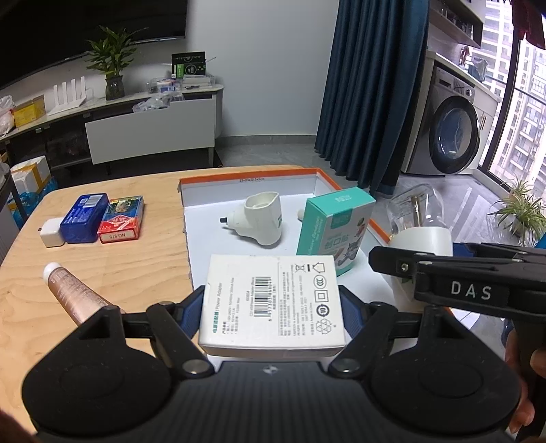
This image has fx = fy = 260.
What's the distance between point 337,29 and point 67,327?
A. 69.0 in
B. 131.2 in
A
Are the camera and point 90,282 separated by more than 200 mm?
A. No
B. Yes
B
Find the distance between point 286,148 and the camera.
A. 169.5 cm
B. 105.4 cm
A
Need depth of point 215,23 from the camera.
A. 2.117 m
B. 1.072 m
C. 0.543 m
B
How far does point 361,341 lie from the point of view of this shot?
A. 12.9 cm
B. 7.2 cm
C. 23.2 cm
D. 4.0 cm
B
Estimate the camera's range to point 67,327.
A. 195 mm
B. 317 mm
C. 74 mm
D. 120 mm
A
